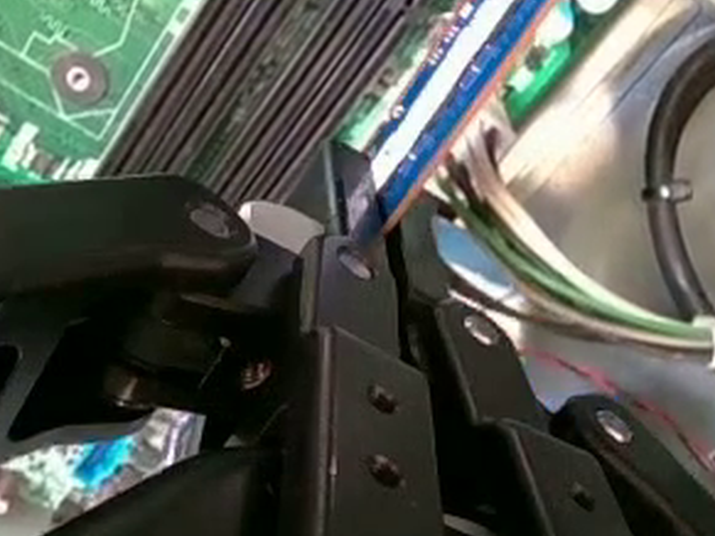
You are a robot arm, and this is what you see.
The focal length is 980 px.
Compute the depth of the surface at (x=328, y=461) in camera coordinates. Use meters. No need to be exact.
Estimated at 0.08 m.

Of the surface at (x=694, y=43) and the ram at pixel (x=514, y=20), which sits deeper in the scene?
The surface at (x=694, y=43) is farther.

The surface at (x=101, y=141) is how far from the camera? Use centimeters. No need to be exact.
That's 21 cm.

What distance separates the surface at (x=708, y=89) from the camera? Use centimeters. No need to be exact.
That's 21 cm.

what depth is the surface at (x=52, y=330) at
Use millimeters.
Maybe 94 mm.

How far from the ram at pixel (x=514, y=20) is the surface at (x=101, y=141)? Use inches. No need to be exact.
Straight line: 4 in.

